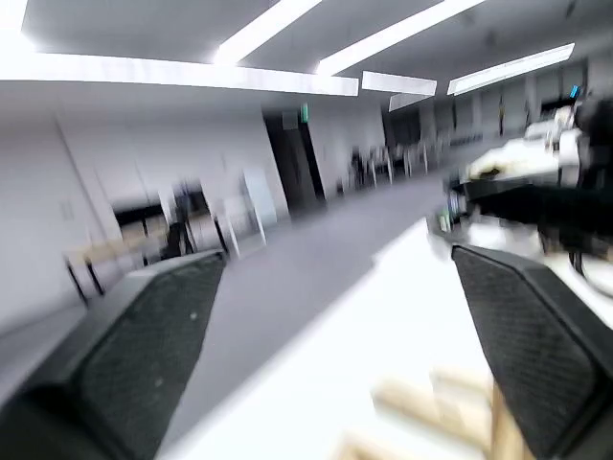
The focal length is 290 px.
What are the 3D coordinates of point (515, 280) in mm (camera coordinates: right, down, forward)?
(46, 8, 66)

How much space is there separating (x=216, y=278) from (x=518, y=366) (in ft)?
0.27

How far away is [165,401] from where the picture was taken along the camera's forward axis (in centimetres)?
6.4

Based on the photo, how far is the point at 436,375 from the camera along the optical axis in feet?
1.42

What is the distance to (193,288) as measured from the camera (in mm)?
76

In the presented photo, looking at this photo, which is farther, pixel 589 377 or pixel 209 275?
pixel 209 275

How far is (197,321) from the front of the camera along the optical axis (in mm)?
79

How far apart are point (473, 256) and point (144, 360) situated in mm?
87

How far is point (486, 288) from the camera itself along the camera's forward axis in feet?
0.26

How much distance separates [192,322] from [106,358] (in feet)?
0.08

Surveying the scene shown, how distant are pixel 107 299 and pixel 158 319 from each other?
11mm

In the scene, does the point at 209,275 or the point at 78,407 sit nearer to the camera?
the point at 78,407

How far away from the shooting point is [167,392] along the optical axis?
6.5cm

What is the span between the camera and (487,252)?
81mm

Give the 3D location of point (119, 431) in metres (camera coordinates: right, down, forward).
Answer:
(-0.036, 0.034, 0.053)

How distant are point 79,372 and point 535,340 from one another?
8.5cm

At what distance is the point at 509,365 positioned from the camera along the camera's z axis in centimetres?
6.9

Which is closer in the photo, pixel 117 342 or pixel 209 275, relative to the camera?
pixel 117 342

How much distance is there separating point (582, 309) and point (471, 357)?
46.3 cm

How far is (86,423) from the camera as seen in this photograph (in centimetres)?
4.8

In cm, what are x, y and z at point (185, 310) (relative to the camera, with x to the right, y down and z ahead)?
(-3.3, 1.6, 7.3)
